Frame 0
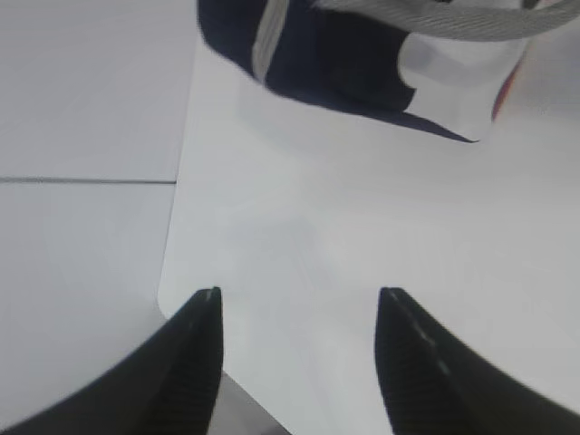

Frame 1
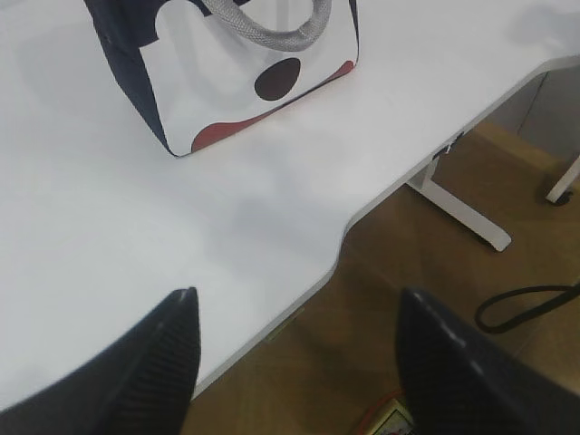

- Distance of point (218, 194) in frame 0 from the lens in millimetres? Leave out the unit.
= 642
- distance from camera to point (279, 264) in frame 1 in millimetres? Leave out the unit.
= 361
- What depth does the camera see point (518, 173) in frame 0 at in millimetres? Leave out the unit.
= 350
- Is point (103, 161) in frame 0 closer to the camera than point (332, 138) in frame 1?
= no
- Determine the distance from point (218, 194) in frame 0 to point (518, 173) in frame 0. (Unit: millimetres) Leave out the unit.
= 407
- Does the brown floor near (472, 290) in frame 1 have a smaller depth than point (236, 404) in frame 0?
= no
